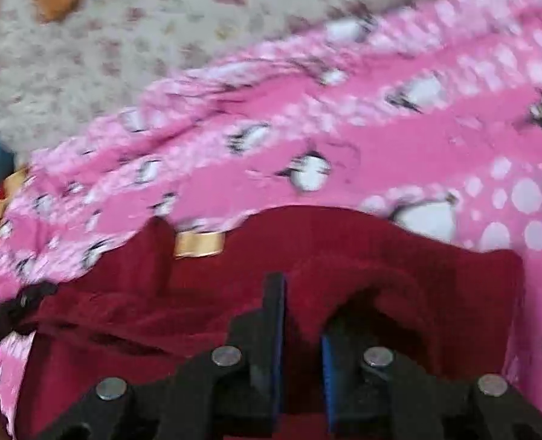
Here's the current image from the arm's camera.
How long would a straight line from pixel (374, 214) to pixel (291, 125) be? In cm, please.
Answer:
15.8 centimetres
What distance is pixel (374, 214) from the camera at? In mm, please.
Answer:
The camera is 213 millimetres from pixel (374, 214).
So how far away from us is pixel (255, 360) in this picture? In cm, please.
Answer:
The depth is 8.3 centimetres.
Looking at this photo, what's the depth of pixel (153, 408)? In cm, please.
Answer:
Approximately 7.1 centimetres.
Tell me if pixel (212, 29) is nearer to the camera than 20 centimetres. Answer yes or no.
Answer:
No.
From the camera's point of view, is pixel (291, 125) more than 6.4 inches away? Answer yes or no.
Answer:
Yes.
